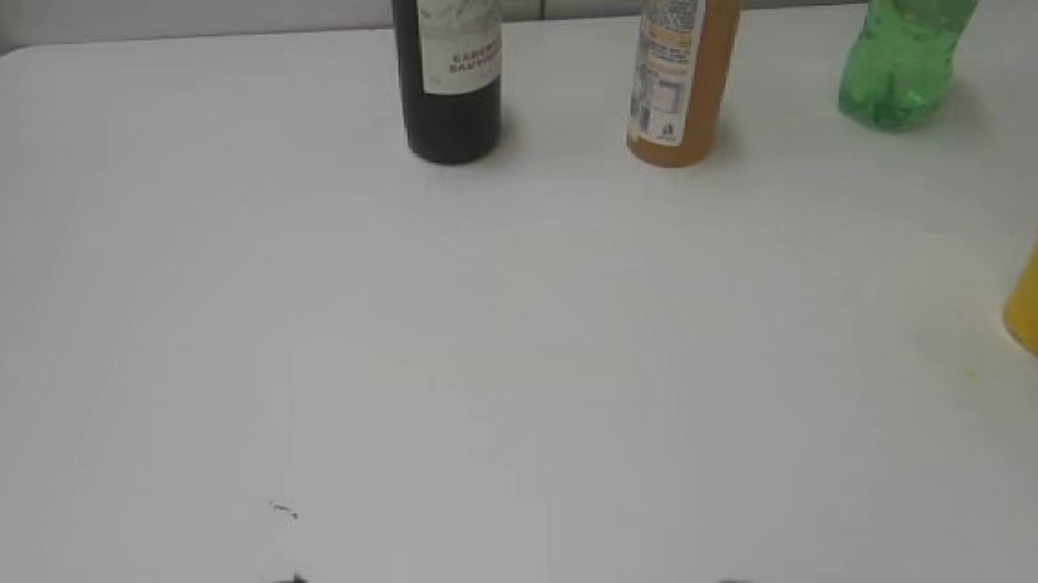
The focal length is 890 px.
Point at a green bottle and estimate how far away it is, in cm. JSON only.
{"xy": [900, 55], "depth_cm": 52.7}
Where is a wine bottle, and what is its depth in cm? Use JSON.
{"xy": [454, 83], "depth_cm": 50.5}
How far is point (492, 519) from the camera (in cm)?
38.6
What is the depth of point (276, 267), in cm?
48.8
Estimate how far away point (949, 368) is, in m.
0.441
